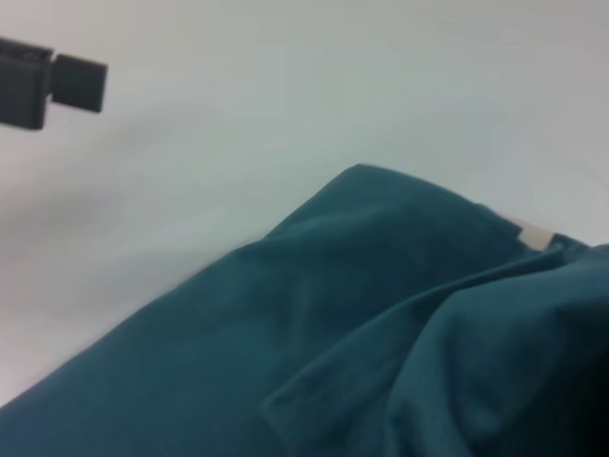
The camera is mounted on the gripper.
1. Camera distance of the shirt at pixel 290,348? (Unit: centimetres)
26.7
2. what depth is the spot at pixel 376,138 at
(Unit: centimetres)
38.2
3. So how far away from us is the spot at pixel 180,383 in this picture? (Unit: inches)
10.1
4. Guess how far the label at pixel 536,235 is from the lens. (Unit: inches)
11.9
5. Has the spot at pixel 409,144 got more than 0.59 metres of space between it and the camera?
No
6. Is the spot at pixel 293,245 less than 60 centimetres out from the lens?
Yes
